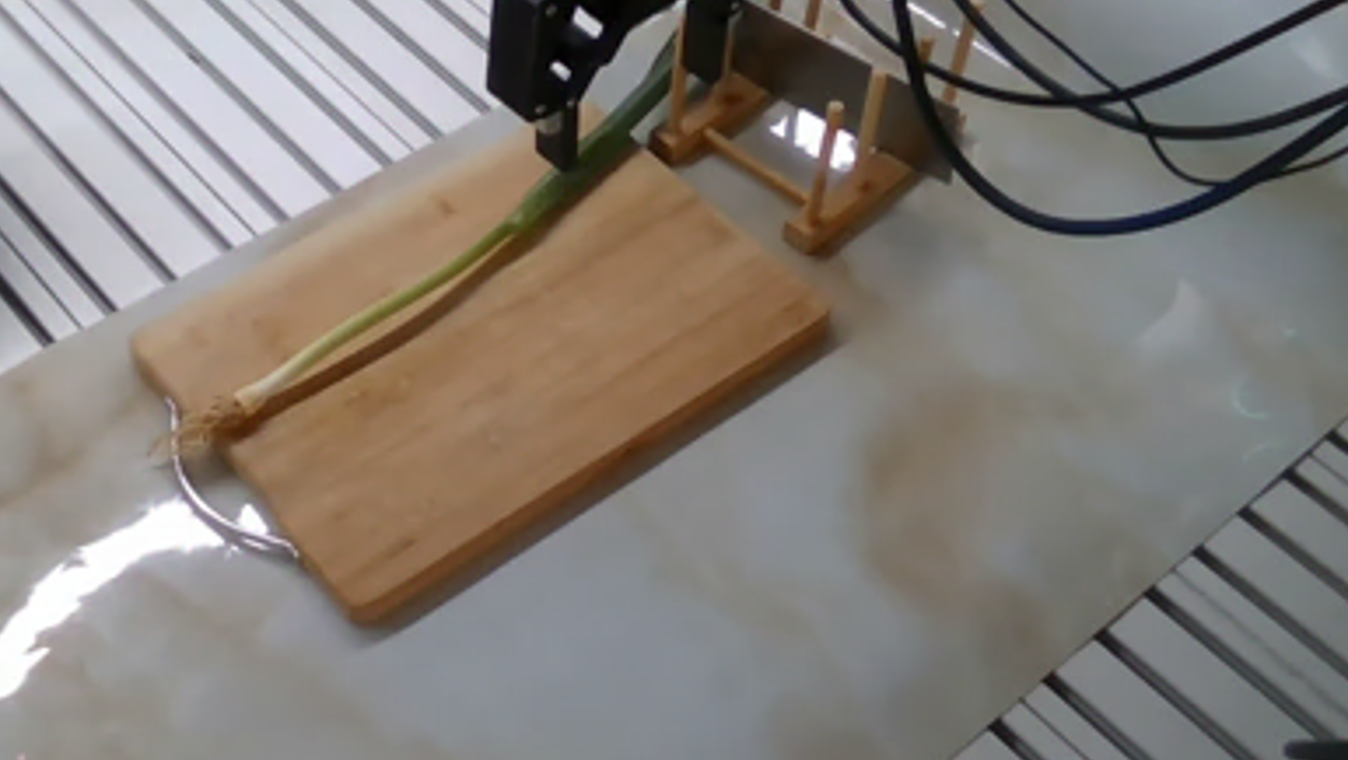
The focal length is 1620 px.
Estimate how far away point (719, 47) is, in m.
0.740
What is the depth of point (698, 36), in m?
0.746
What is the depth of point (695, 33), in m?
0.746
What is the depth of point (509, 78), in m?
0.674
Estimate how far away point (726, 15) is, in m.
0.736
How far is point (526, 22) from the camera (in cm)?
64.1
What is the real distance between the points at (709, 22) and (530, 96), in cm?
11.5
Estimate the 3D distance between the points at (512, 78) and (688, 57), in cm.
12.1
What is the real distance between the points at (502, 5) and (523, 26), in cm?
1.3
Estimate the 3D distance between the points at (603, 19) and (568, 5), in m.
0.026
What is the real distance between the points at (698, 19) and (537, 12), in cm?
12.8
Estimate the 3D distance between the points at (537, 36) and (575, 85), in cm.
4.2
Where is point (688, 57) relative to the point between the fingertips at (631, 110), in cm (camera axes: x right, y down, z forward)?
2.7, -2.8, 1.6
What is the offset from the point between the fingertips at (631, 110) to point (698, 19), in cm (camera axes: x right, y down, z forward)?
3.0, -4.1, -0.5
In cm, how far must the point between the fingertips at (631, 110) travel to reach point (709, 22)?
5.2
